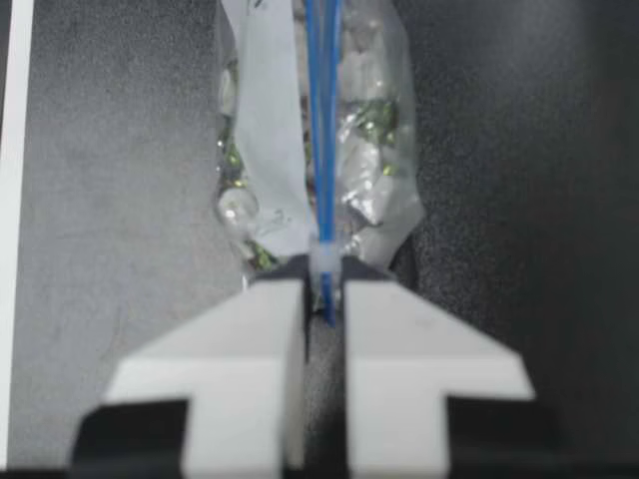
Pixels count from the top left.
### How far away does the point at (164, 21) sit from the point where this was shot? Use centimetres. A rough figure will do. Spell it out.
Thirty centimetres.

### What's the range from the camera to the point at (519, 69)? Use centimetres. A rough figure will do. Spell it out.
Thirty centimetres.

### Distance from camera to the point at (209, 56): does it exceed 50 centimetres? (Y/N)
N.

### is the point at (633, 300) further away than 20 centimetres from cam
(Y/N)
Y.

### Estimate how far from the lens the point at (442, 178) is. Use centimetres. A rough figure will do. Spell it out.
Twenty-nine centimetres.

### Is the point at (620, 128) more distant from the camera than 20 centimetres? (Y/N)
Y.

